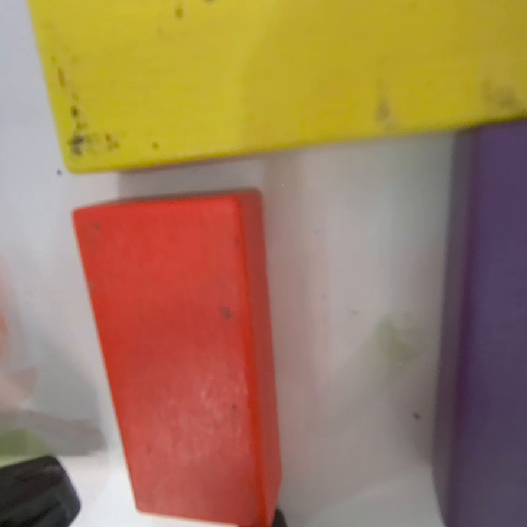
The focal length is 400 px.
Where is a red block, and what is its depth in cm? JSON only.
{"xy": [181, 357], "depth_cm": 6.6}
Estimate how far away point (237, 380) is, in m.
0.065
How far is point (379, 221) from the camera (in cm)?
6.7
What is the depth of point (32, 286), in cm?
8.9
